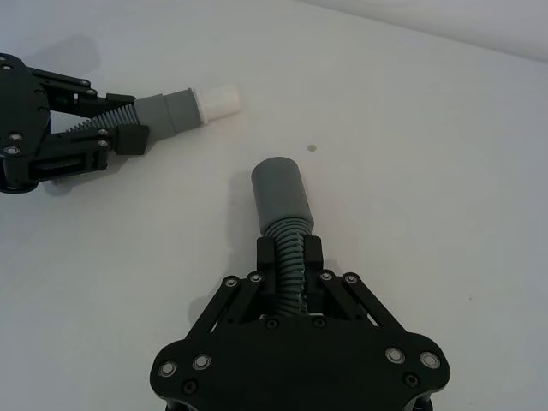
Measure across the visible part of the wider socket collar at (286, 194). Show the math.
True size: about 2.7 cm
Opposite edges: (255, 200), (305, 191)
Size in pixels = sqrt((305 - 255)^2 + (200 - 191)^2) = 51 px
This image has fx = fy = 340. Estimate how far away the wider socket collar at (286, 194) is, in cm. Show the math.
Distance = focal length * true size / size in pixels = 340 * 2.7 / 51 = 18.0 cm
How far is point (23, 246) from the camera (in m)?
0.17
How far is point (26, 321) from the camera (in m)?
0.15
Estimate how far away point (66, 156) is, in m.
0.15
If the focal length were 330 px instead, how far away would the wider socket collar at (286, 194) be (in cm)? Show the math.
Distance = focal length * true size / size in pixels = 330 * 2.7 / 51 = 17.5 cm
